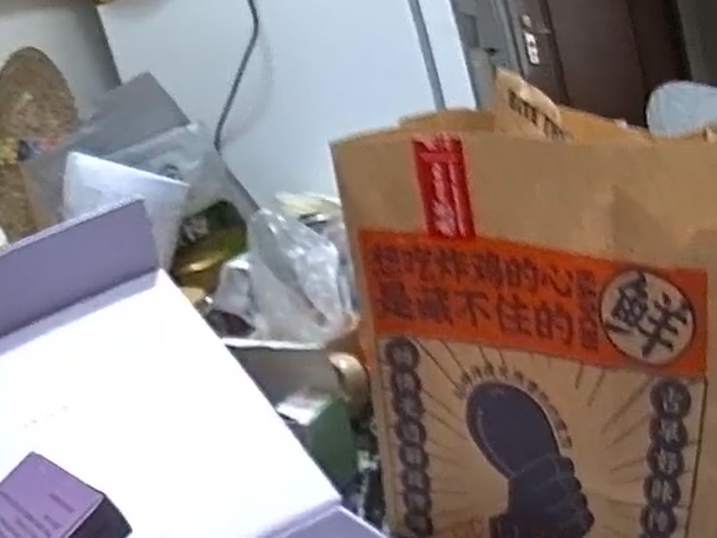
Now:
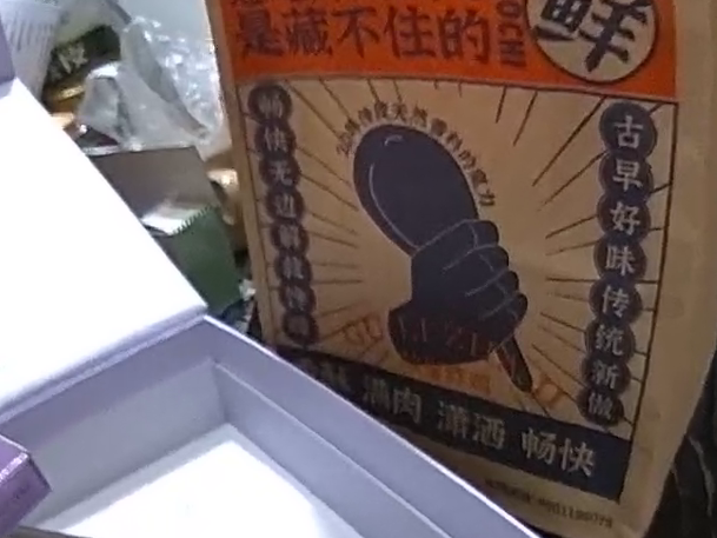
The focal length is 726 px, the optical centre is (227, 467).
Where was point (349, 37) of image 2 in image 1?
[466, 312]
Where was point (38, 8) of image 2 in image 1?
[167, 187]
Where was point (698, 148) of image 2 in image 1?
out of view
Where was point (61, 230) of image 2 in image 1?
[216, 425]
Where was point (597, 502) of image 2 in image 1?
out of view
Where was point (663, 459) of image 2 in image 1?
out of view
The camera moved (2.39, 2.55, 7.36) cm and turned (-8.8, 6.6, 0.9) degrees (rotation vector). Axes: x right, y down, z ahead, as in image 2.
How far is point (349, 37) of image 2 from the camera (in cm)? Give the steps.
Same point in image 1: (466, 312)
Lens distortion: too large to triangulate
Depth ≈ 18.0 cm
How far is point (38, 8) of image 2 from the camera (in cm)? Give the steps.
Same point in image 1: (167, 187)
Lens distortion: too large to triangulate
Depth ≈ 46.5 cm
